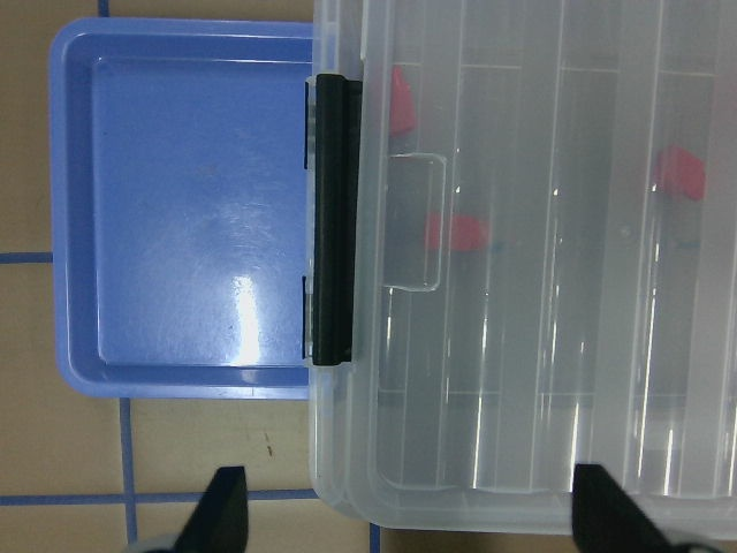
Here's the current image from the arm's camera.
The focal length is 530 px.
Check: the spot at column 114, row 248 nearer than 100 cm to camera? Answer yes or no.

Yes.

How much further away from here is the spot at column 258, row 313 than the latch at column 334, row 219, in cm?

17.2 cm.

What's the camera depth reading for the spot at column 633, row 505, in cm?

12.1 cm.

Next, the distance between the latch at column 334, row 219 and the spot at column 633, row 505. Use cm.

24.0 cm.

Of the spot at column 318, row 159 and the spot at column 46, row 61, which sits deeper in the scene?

The spot at column 46, row 61.

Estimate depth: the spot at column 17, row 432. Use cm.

50.7 cm.

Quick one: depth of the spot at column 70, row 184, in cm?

46.9 cm.

